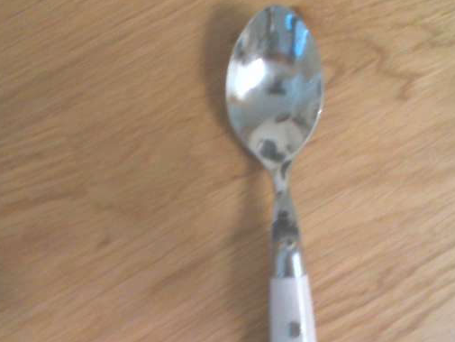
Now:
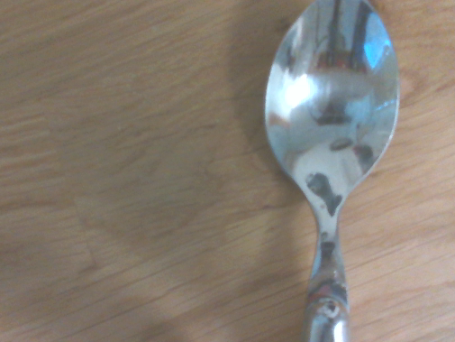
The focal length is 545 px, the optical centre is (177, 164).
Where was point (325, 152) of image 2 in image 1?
[272, 124]
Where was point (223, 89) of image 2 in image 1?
[193, 92]
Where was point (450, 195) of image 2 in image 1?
[371, 151]
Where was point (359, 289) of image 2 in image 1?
[310, 232]
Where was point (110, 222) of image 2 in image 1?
[118, 202]
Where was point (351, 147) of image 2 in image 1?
[291, 118]
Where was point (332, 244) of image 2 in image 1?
[286, 193]
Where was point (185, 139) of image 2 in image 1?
[168, 132]
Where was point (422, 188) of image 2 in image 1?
[349, 148]
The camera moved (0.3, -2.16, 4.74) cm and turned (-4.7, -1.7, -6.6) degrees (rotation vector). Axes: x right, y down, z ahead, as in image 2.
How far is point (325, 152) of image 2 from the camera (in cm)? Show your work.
Same point in image 1: (272, 124)
Lens distortion: small
Without the rotation = (272, 124) rotated by (4.7, 1.7, 6.6) degrees = (296, 91)
Shift in y = 91 - 152 = -61 px
Pixels from centre = 91 - 164 = -73 px
Depth = (focal length · move down - pixels from centre · move ahead) / shift = (545 · (-2.16) - (-73) · 4.74) / (-61) = (-1177.2 - (-346.02)) / (-61) = -831.18 / (-61) = 13.6 cm
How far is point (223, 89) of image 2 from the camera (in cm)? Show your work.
Same point in image 1: (193, 92)
Lens distortion: small
Without the rotation = (193, 92) rotated by (4.7, 1.7, 6.6) degrees = (220, 49)
Shift in y = 49 - 89 = -40 px
Pixels from centre = 49 - 164 = -115 px
Depth = (focal length · move down - pixels from centre · move ahead) / shift = (545 · (-2.16) - (-115) · 4.74) / (-40) = (-1177.2 - (-545.1)) / (-40) = -632.1 / (-40) = 15.8 cm
